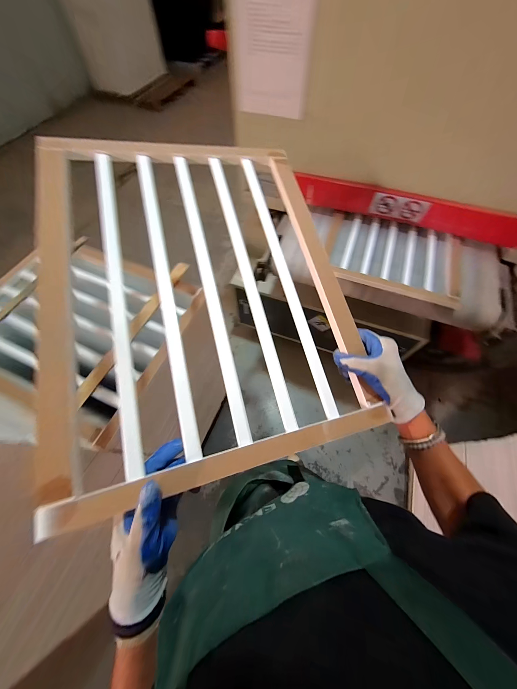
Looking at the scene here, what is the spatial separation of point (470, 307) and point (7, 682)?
1538 mm

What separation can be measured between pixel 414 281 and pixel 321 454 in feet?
3.495

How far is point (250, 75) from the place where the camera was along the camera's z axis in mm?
739

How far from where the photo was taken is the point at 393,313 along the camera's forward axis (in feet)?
3.916

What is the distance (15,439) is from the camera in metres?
0.326

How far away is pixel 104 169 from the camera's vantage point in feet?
1.379

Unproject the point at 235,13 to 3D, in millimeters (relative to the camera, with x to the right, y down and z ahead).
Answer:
(-61, -888, 634)

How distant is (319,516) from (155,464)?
0.683 ft

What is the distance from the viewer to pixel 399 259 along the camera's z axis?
0.861m

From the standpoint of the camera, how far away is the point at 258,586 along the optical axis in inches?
8.86

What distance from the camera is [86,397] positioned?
0.558m

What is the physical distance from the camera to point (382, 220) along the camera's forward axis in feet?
3.168

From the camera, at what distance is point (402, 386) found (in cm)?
36.1

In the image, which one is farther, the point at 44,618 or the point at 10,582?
the point at 44,618

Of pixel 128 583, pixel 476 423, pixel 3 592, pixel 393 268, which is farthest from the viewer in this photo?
pixel 476 423

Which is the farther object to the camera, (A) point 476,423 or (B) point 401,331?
(A) point 476,423

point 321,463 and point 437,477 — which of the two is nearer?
point 437,477

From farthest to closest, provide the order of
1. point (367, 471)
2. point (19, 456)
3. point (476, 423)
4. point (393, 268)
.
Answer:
point (476, 423)
point (367, 471)
point (393, 268)
point (19, 456)

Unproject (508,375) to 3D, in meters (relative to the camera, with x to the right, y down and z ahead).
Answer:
(1.651, 0.202, 1.560)

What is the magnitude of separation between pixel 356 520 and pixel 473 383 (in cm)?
179.2

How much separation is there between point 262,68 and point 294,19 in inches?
4.93

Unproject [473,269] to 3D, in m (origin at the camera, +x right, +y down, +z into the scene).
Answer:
(0.776, -0.271, 0.852)

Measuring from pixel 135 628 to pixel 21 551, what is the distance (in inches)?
11.44
